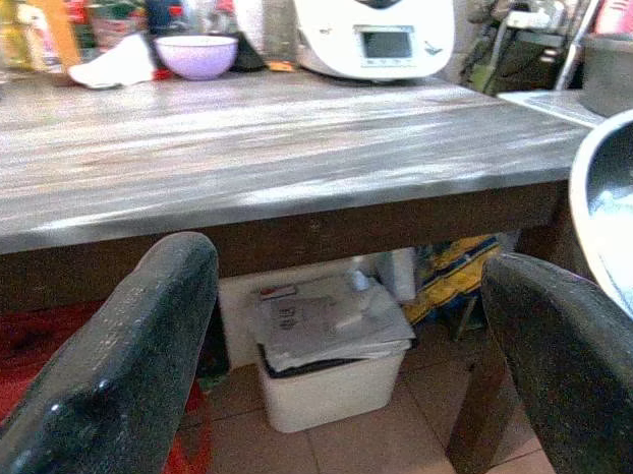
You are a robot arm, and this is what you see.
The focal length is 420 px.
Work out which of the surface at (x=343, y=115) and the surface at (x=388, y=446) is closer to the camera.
In the depth comparison of the surface at (x=343, y=115) and the surface at (x=388, y=446), the closer one is the surface at (x=343, y=115).
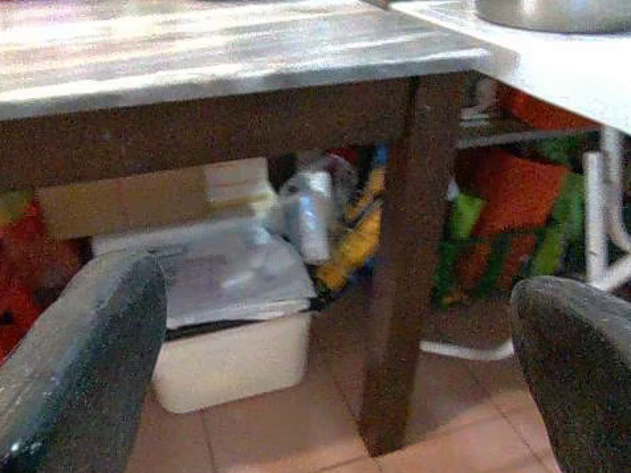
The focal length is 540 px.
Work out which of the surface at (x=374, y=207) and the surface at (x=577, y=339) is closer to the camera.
In the depth comparison of the surface at (x=374, y=207) and the surface at (x=577, y=339), the closer one is the surface at (x=577, y=339).
